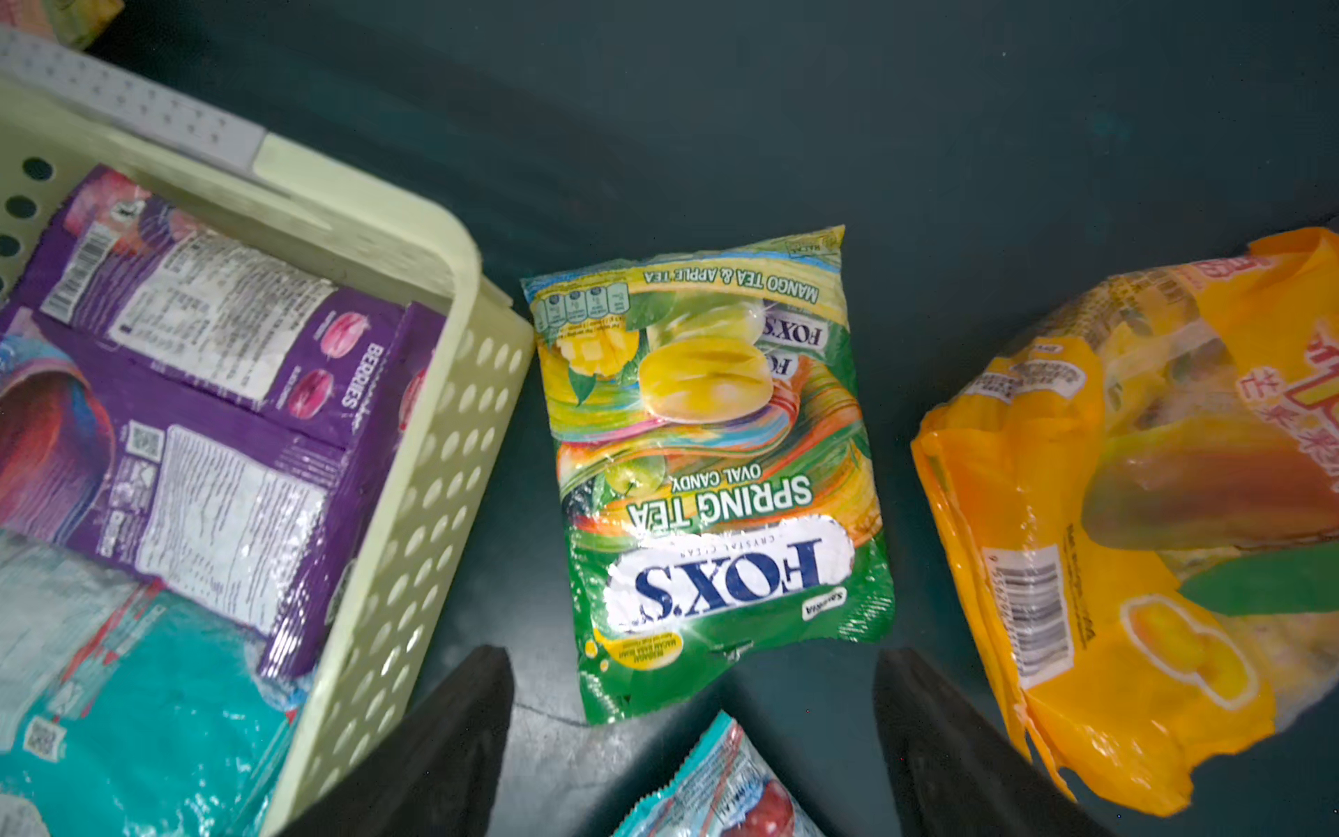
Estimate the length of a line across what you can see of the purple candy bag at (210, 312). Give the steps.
True span ≈ 5.1 cm
Edges: (179, 380), (243, 245)
Span in the image = √((243 - 179)² + (380 - 245)²) = 149 px
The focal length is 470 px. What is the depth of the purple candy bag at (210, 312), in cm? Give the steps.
Depth = focal length · true span / span in the image = 470 · 5.1 / 149 = 16.1 cm
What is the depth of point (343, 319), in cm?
17.5
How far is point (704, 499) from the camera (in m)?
0.19
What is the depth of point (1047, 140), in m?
0.22
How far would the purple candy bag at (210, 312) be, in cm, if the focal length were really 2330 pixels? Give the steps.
Depth = focal length · true span / span in the image = 2330 · 5.1 / 149 = 79.8 cm
